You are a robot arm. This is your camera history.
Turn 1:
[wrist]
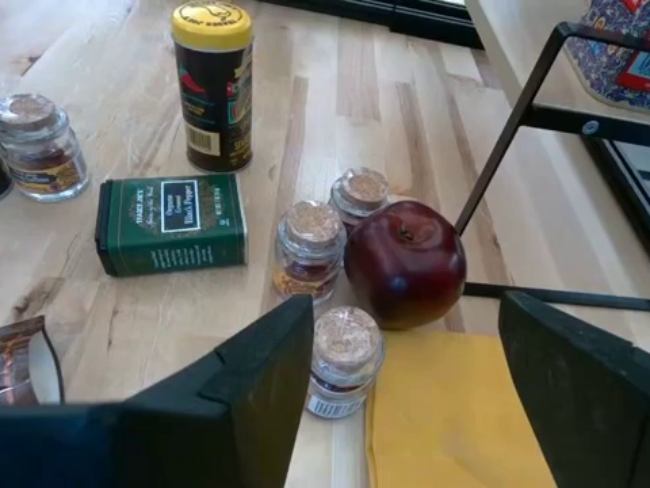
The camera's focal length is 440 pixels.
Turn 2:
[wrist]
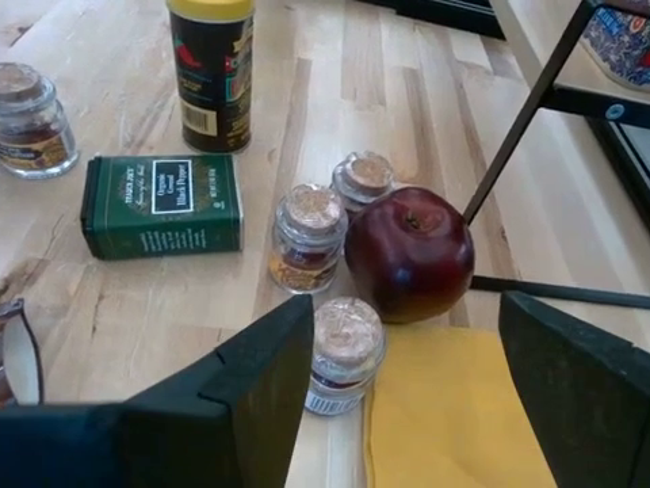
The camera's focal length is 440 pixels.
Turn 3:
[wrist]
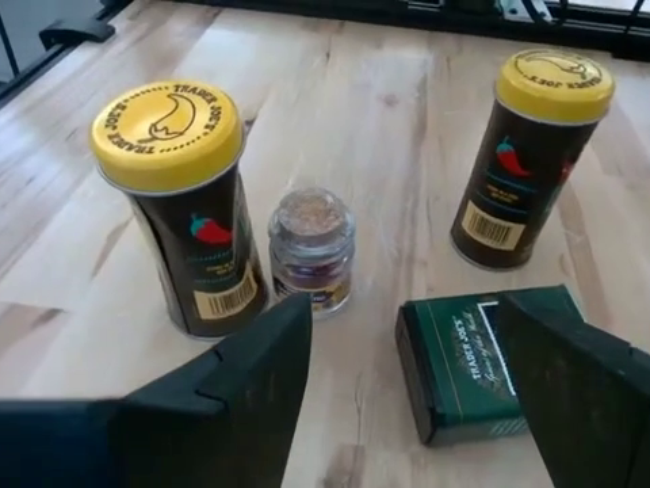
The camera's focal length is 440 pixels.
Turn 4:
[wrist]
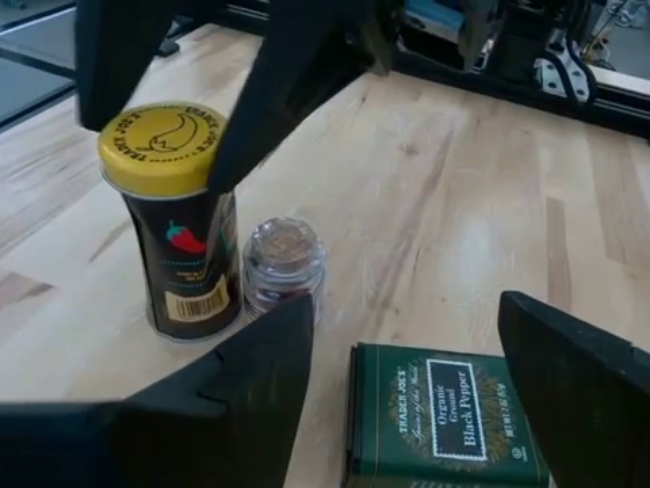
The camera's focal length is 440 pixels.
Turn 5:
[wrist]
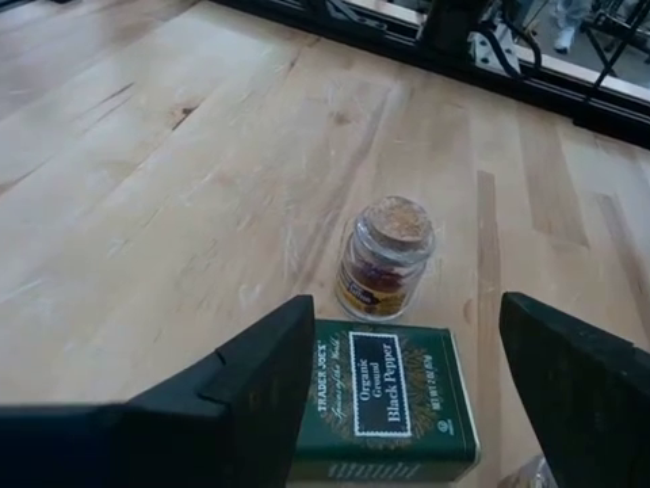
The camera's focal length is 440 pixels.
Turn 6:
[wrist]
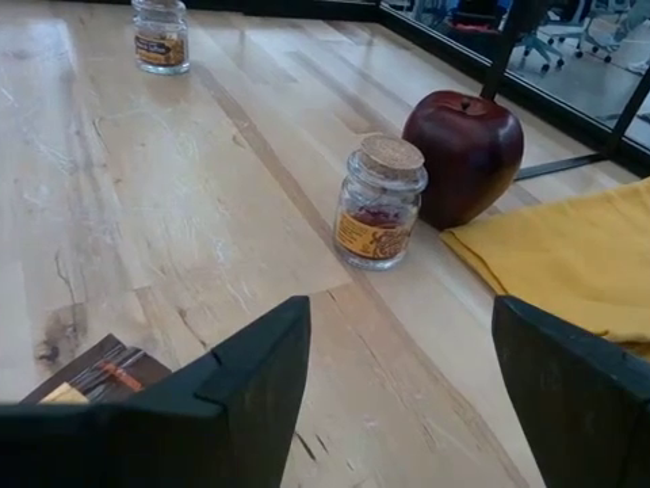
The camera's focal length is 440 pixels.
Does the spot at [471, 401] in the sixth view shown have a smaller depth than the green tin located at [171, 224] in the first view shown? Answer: Yes
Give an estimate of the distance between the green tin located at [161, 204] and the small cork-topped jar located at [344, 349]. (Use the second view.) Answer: 13 centimeters
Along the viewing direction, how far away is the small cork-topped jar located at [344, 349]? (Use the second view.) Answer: 19 centimeters
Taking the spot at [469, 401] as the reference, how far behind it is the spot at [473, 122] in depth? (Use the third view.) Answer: 18 centimeters
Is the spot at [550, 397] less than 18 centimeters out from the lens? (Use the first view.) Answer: Yes
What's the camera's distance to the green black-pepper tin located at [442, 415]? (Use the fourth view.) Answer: 18 centimeters
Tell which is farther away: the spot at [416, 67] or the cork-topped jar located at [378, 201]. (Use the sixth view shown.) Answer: The spot at [416, 67]
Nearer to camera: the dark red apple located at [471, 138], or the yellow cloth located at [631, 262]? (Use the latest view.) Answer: The dark red apple
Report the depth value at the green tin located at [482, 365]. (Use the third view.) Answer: 17 centimeters
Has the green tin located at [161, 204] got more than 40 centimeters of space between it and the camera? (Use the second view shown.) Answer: No
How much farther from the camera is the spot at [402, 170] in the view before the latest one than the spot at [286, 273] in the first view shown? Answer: 7 centimeters
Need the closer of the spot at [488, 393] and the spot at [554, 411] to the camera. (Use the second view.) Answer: The spot at [554, 411]
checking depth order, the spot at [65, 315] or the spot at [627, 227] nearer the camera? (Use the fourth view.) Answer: The spot at [65, 315]
